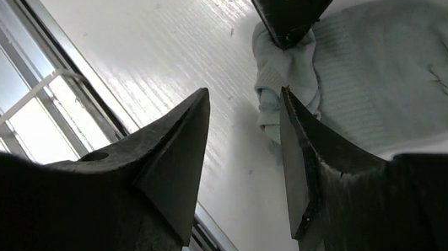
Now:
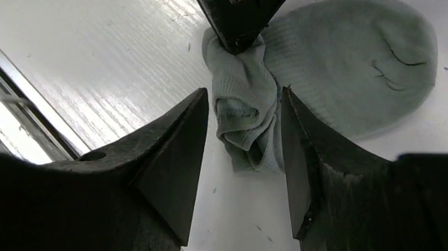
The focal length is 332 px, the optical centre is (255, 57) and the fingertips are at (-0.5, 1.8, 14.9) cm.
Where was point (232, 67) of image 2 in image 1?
[277, 61]
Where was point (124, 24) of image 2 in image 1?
[171, 7]
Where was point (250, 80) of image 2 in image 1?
[294, 76]
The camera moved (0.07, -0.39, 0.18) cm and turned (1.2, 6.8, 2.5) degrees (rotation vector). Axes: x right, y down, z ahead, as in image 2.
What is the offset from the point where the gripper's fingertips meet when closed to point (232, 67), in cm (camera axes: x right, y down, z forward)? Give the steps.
Same point in image 1: (277, 61)
Lens distortion: small
With the camera's turn undone = (277, 61) rotated by (-1.2, -6.8, -2.5) degrees = (238, 68)
Shift in x = 238 − 232 = 6 px, too small to triangulate
Depth ≈ 17.0 cm
Right of the camera = (x − centre x) × depth / focal length = (232 − 255) × 17.0 / 332 = -1.2 cm
Down from the camera = (y − centre y) × depth / focal length = (67 − 57) × 17.0 / 332 = 0.5 cm
From the fingertips = (right, down, depth) − fingertips = (-1.2, 0.5, 17.0) − (-0.5, 1.8, 14.9) = (-0.7, -1.3, 2.1) cm
Between the fingers? no
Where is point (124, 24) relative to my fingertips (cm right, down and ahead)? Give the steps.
Same point in image 1: (171, 7)
Lens distortion: small
With the camera's turn undone = (171, 7) rotated by (-1.2, -6.8, -2.5) degrees = (126, 17)
Shift in y = 17 − 24 = -7 px, too small to triangulate
Depth ≈ 19.7 cm
Right of the camera = (x − centre x) × depth / focal length = (124 − 255) × 19.7 / 332 = -7.8 cm
Down from the camera = (y − centre y) × depth / focal length = (24 − 57) × 19.7 / 332 = -2.0 cm
From the fingertips = (right, down, depth) − fingertips = (-7.8, -2.0, 19.7) − (-0.5, 1.8, 14.9) = (-7.3, -3.8, 4.8) cm
Between the fingers? no
